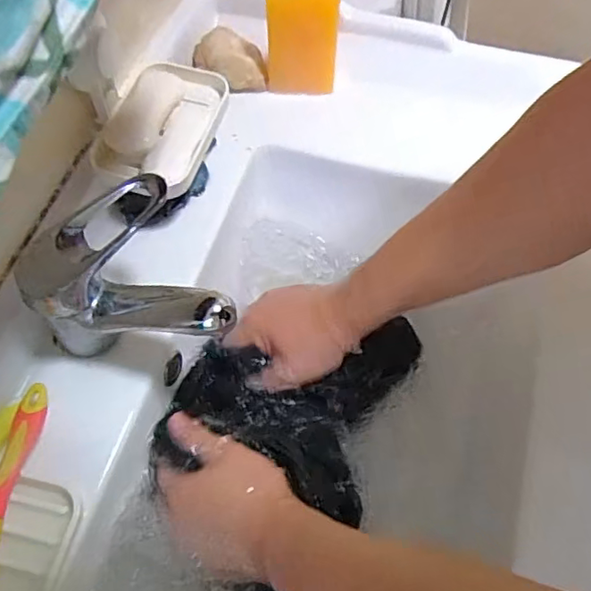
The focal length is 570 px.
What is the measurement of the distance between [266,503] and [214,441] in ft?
0.21

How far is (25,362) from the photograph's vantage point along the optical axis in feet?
1.41

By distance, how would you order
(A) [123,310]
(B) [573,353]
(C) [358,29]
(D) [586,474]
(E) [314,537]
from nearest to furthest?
1. (E) [314,537]
2. (A) [123,310]
3. (D) [586,474]
4. (B) [573,353]
5. (C) [358,29]

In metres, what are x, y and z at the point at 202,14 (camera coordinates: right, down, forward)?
(-0.098, -0.293, 0.616)

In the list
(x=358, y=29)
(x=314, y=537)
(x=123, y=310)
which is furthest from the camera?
(x=358, y=29)

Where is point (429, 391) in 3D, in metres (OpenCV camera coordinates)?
(0.126, 0.091, 0.532)

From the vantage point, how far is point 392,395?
529mm

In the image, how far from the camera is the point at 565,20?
50.63 inches

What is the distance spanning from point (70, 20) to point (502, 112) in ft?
1.73

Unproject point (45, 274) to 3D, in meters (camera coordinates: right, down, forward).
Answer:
(-0.159, -0.013, 0.361)

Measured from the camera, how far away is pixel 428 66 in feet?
1.96

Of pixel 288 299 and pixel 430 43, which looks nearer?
pixel 288 299

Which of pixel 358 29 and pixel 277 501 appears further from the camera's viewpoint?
pixel 358 29

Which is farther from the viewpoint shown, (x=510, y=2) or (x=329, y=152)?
(x=510, y=2)

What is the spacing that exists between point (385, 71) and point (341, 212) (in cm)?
14.8

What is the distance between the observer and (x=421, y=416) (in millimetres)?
521

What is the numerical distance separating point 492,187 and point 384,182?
0.673 ft

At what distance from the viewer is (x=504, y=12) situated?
4.242ft

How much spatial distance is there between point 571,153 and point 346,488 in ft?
1.02

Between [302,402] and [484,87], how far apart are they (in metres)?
0.37

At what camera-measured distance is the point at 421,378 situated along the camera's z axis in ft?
1.77

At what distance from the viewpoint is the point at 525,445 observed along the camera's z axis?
18.75 inches

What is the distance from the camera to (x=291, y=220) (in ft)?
1.92
